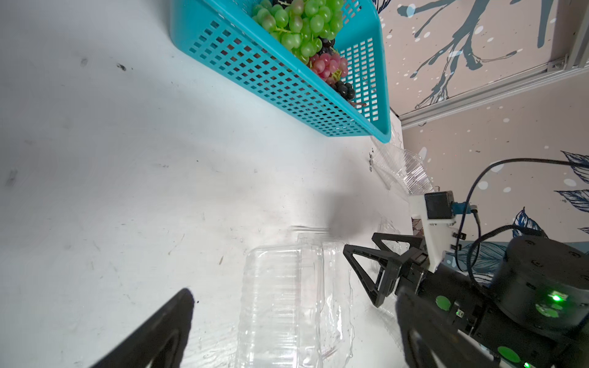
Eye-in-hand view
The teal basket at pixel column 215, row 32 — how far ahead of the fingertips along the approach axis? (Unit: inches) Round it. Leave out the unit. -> 6
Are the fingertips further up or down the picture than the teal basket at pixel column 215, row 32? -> down
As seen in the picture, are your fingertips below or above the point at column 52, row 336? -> above
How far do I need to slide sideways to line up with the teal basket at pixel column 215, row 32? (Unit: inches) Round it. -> 3 left
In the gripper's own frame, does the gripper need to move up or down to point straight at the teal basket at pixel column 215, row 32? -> up
